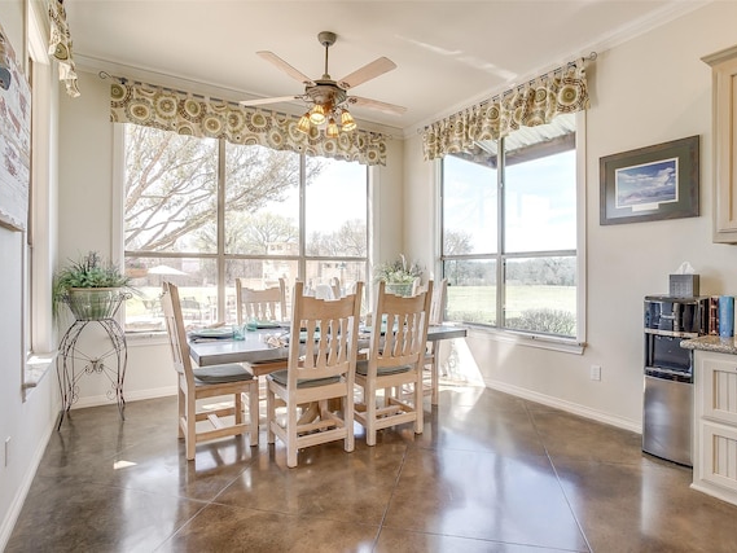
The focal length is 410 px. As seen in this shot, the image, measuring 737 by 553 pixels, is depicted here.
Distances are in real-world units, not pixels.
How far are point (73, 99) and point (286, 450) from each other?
3.50 m

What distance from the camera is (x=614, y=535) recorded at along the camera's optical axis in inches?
73.6

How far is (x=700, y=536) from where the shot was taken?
185 cm

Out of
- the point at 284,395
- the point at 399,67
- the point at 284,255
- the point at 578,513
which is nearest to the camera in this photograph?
the point at 578,513

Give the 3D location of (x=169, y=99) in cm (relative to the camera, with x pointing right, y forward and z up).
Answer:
(-188, 399, 168)

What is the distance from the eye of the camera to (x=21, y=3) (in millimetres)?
2188

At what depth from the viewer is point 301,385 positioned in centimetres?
267

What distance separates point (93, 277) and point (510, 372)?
148 inches

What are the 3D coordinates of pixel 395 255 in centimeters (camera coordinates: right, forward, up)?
(36, 548, 27)

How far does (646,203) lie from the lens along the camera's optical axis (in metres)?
3.01

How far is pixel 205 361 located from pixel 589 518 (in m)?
2.13

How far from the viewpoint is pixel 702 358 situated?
222 centimetres

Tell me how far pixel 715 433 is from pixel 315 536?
7.10 feet

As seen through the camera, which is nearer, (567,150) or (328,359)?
(328,359)

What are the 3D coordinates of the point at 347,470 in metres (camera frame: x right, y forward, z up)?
(-0.12, 2.53, -1.18)

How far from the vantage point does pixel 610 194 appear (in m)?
3.24

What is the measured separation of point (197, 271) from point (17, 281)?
2037mm

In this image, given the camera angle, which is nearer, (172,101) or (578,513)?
(578,513)

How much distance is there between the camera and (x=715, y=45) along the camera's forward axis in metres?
2.66

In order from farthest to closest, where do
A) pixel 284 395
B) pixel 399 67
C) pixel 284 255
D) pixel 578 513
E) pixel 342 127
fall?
pixel 284 255, pixel 399 67, pixel 342 127, pixel 284 395, pixel 578 513

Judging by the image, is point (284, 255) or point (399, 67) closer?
point (399, 67)

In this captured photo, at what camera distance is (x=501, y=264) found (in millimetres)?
4322

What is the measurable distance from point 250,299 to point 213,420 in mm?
1177
